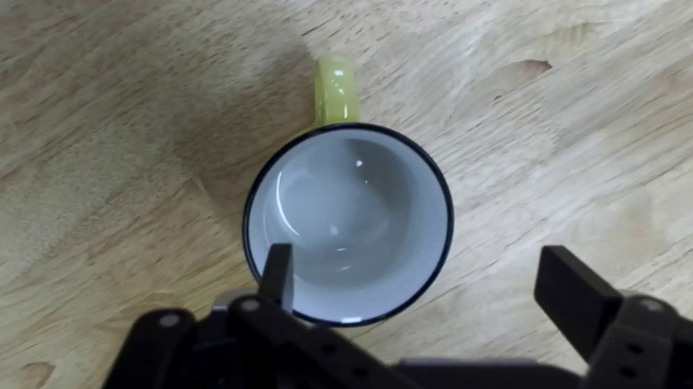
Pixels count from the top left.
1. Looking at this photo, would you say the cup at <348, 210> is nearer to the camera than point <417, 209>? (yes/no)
No.
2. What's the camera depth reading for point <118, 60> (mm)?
258
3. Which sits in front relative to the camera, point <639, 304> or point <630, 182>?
point <639, 304>
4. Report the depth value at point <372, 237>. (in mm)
278
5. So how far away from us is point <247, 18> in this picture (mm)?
262
